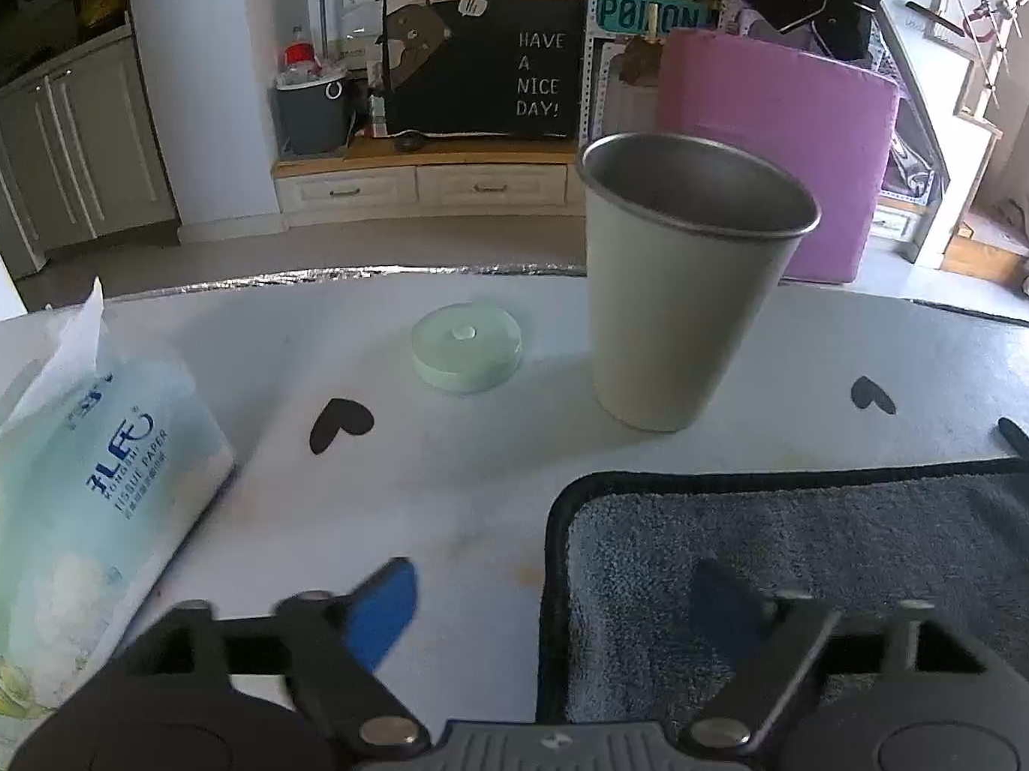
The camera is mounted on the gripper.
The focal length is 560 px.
If they were matching objects, which would take up fewer pixels in this wrist-camera shot, the metal-lined cup or the pale green lid?
The pale green lid.
If you numbered the metal-lined cup and the pale green lid from left to right, which would get number 1: the pale green lid or the metal-lined cup?
The pale green lid.
Which side should I shove the metal-lined cup from, left or right, so it slides out of the frame across the closer side edge?
Left.
If you scatter-plot the objects' pixel coordinates on matplotlib's default y-up axes without inverting them, which of the pale green lid or the metal-lined cup is plotted lower?
The metal-lined cup.
If this image were split down the middle into two tiles, which tile would hold the part of the grey towel at column 967, row 538, right or left?
Right.
Suppose the photo is turned upside down. Does the metal-lined cup end up nearer the top than the pale green lid?
No.
